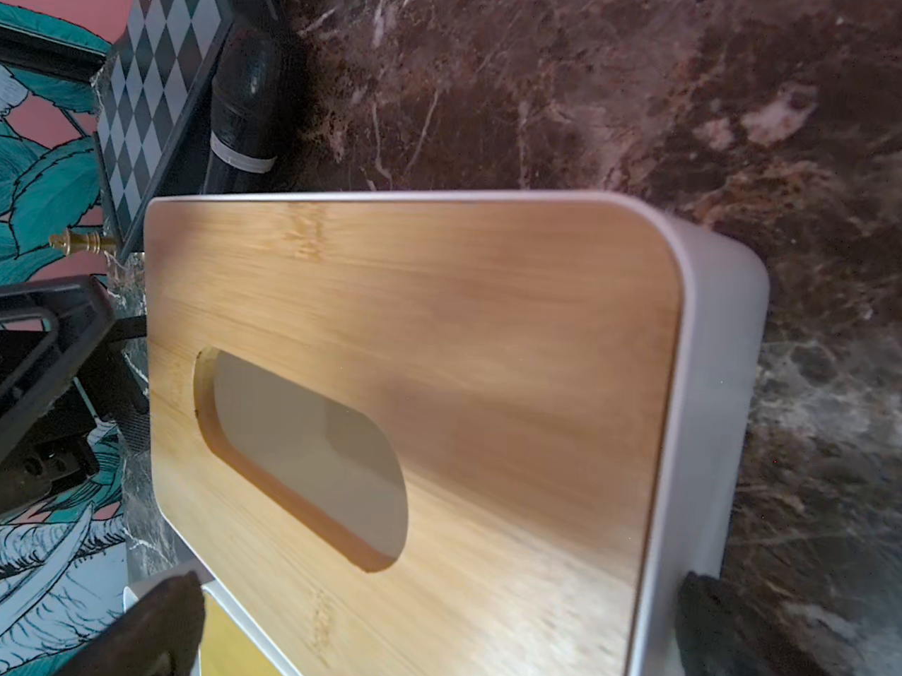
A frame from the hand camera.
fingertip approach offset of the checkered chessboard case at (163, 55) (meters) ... 0.288
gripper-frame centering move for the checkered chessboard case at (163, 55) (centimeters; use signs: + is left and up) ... [17.9, 9.8]
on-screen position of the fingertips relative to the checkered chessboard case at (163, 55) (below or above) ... below
